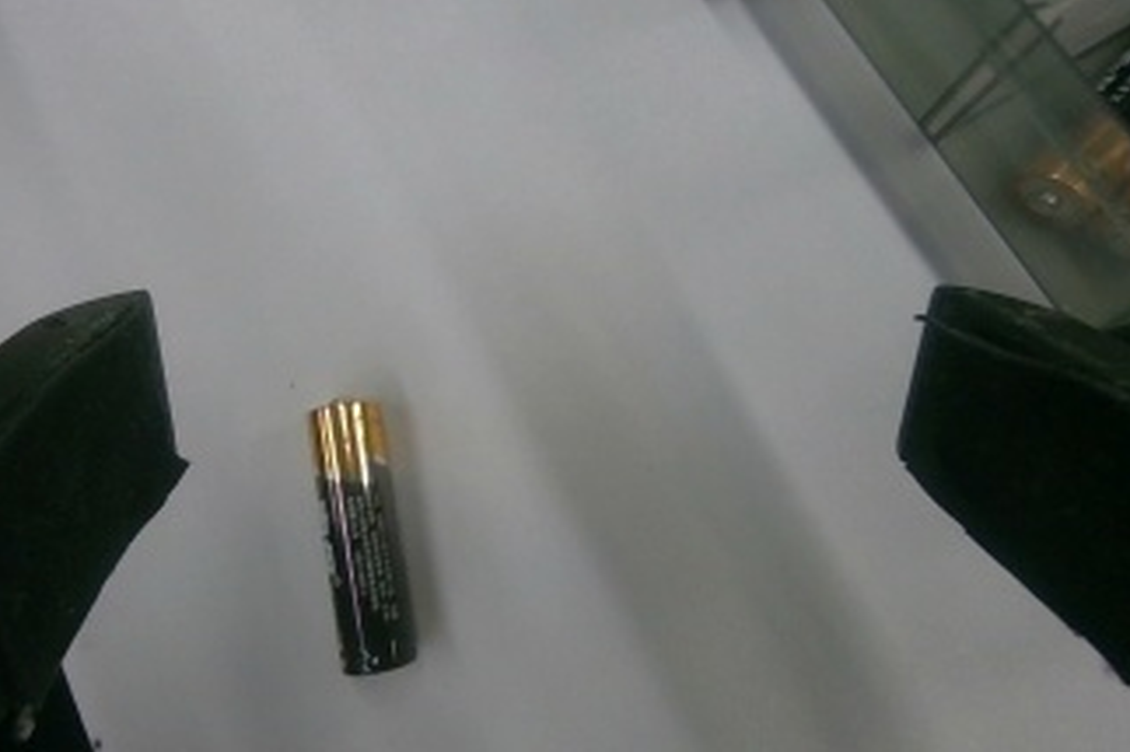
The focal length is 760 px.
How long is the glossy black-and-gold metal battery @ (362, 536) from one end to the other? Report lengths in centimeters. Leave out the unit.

4.9

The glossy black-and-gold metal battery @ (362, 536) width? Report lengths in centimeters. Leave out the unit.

1.2

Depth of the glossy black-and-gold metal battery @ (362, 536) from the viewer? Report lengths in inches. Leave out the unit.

5.4

